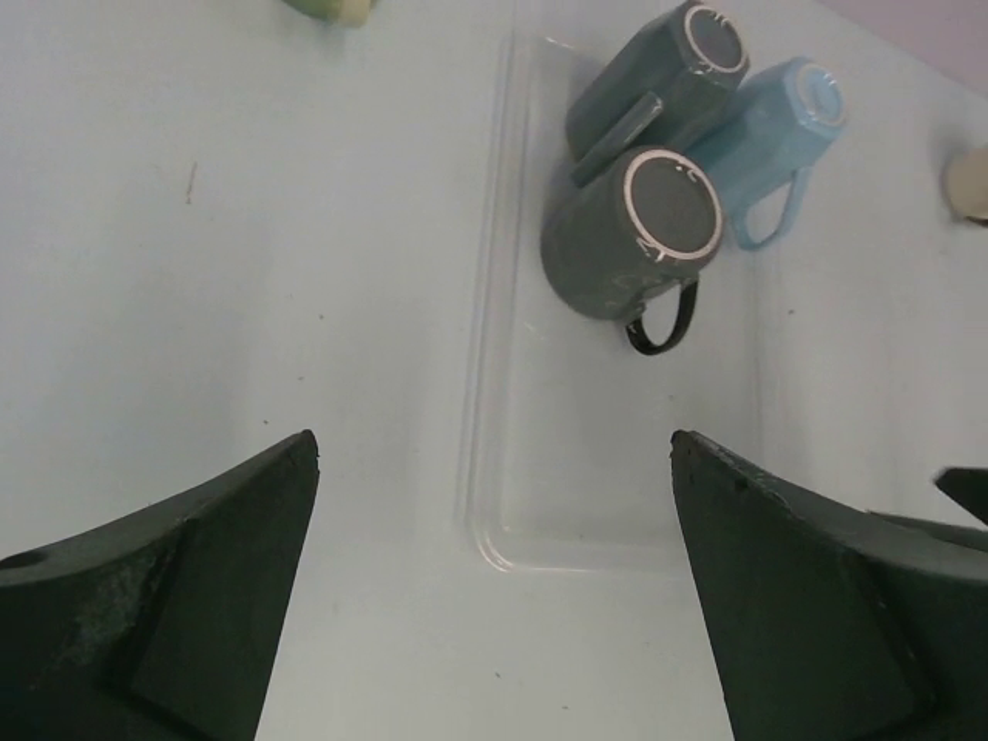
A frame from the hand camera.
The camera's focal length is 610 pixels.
Check whether the width of the mug near <636, 235> is under 2 inches. Yes or no? No
Could you estimate how far the mug near <636, 235> is from the camera? Roughly 13.5 inches
